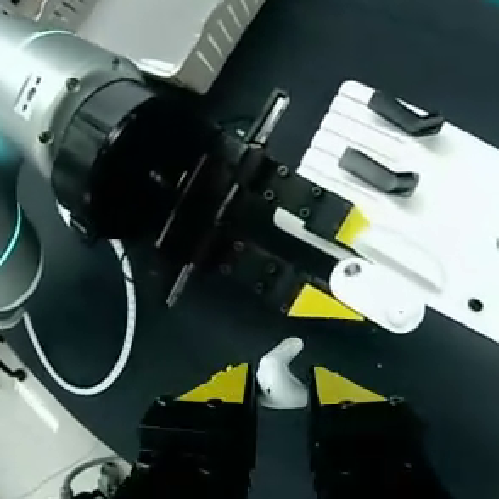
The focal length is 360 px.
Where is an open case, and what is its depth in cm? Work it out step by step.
Position in the image: (386, 302)
Edge pixels: (365, 315), (391, 272)
Apparent size = √((391 - 365)² + (315 - 272)²) = 50 px
Real size ≈ 2.4 cm
Distance = focal length · real size / apparent size = 360 · 2.4 / 50 = 17.3 cm
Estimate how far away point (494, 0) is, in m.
0.844
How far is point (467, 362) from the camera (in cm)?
28.5
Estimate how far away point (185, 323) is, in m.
0.358
